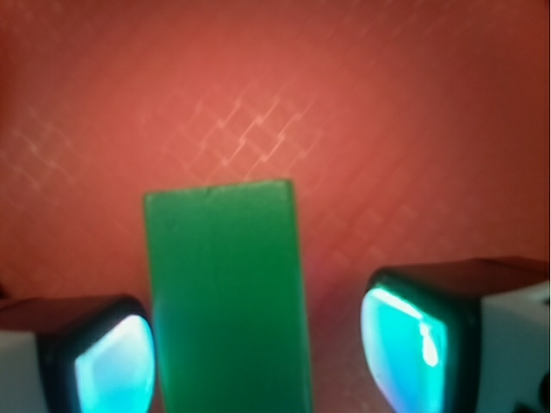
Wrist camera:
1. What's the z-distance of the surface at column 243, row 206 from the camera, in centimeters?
5.4 cm
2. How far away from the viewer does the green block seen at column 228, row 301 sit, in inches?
2.1 in
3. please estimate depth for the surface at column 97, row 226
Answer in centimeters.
8.1 cm
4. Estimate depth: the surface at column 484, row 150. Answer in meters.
0.089 m
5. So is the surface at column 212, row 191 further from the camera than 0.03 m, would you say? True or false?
true
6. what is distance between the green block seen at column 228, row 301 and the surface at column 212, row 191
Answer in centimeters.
2.1 cm
